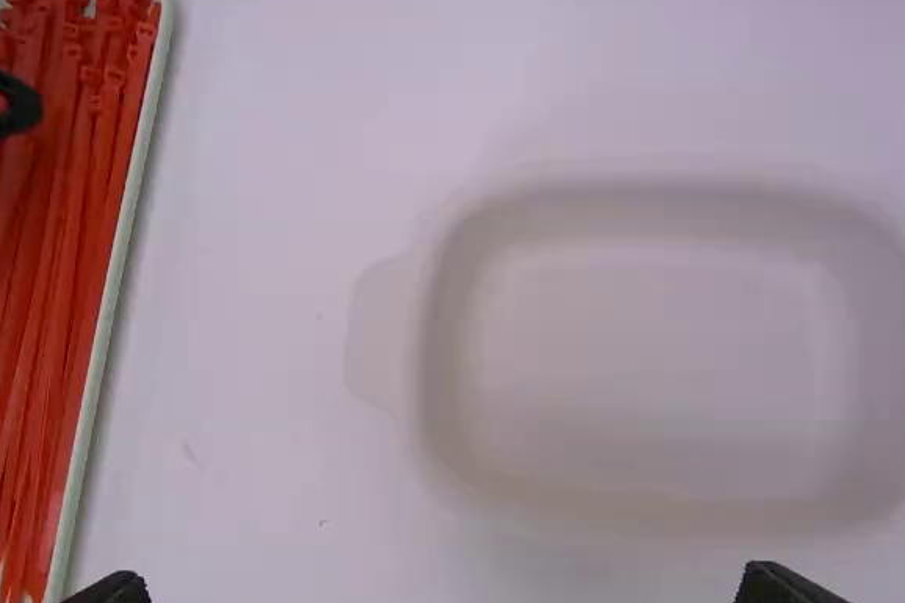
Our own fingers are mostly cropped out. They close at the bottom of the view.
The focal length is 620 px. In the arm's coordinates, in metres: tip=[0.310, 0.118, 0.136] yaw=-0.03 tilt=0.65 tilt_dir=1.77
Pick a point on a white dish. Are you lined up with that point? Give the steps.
White dish: at (667, 362)
Where the gripper would land if lowered vertically: (516, 528)
Gap right in the picture ≈ 0.066 m
Gap up in the picture ≈ 0.069 m
Picture right, in the arm's axes = (cos(yaw), sin(yaw)) = (cos(-0.03), sin(-0.03)) = (1.000, -0.030)
Picture up, in the arm's axes = (-sin(yaw), cos(yaw)) = (0.030, 1.000)
Move = gap right × picture right + gap up × picture up = 0.066 × (1.000, -0.030) + 0.069 × (0.030, 1.000) = (0.068, 0.067) m
Goal = tip + move = (0.310, 0.118) + (0.068, 0.067) = (0.378, 0.185) m
Distance to move = √(0.068² + 0.067²) = 0.095 m
Lined up (within 0.02 m)? 0.095 ≥ 0.02, so no
